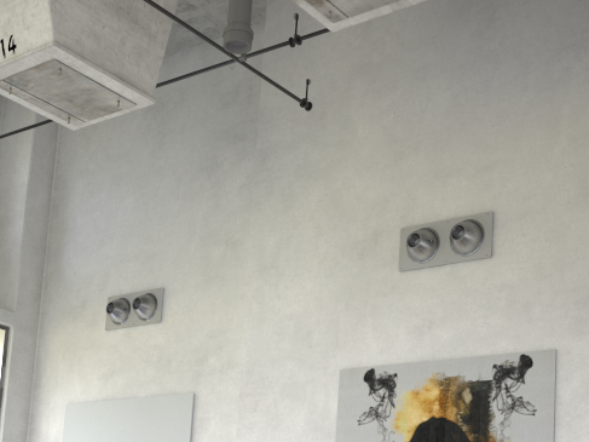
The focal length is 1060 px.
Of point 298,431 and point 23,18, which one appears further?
point 298,431

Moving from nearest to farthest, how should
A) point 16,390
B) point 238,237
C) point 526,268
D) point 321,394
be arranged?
point 526,268, point 321,394, point 238,237, point 16,390

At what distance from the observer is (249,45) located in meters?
8.52

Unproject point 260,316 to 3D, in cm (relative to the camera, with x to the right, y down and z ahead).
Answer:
(-38, 106, 1192)

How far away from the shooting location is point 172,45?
14729 mm

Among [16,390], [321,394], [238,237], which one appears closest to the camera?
[321,394]

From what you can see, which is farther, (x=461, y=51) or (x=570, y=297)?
(x=461, y=51)

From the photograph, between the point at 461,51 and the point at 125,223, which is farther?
the point at 125,223

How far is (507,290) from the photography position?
10.2 meters

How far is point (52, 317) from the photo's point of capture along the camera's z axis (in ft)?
48.7

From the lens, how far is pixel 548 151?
10.4 metres

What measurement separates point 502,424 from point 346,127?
3.90 meters

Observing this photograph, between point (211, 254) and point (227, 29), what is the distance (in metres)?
5.20

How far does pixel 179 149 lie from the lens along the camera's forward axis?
14259 millimetres

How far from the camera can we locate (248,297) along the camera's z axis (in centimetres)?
1213

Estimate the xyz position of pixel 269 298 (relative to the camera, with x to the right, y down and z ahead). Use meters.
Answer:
(-0.28, 0.86, 11.93)

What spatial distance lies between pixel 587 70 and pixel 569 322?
2395 millimetres

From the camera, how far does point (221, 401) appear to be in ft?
40.9

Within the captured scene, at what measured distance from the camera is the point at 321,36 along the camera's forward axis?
12.7 metres

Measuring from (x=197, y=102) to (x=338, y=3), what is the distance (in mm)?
6031

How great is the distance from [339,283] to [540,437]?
2.90 meters

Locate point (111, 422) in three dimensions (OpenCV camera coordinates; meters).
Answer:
(-2.36, 2.56, 13.46)

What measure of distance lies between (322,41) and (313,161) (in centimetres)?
142
